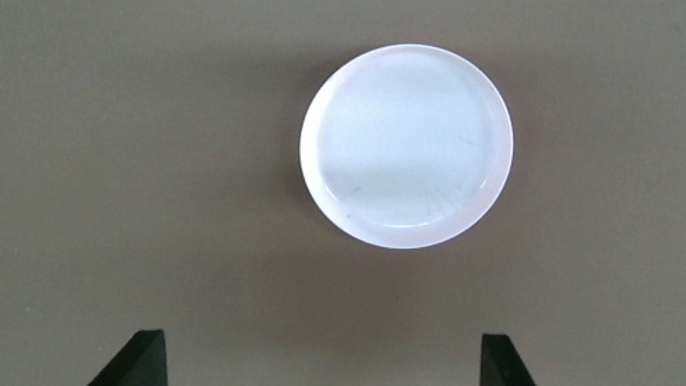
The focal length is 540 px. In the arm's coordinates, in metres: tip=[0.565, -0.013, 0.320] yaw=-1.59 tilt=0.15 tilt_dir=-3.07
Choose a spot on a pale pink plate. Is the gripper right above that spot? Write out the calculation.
Pale pink plate: at (406, 146)
Where the gripper would land: (342, 123)
Offset right in the image ≈ 0.057 m
Offset up in the image ≈ -0.023 m
Image right, in the arm's axes = (cos(yaw), sin(yaw)) = (cos(-1.59), sin(-1.59)) = (-0.019, -1.000)
Image up, in the arm's axes = (-sin(yaw), cos(yaw)) = (1.000, -0.019)
Move = offset right × image right + offset up × image up = 0.057 × (-0.019, -1.000) + (-0.023) × (1.000, -0.019) = (-0.024, -0.057) m
Target = tip + move = (0.565, -0.013) + (-0.024, -0.057) = (0.541, -0.070) m
Distance to move = √((-0.024)² + (-0.057)²) = 0.062 m
Lined up (within 0.02 m)? 0.062 ≥ 0.02, so no
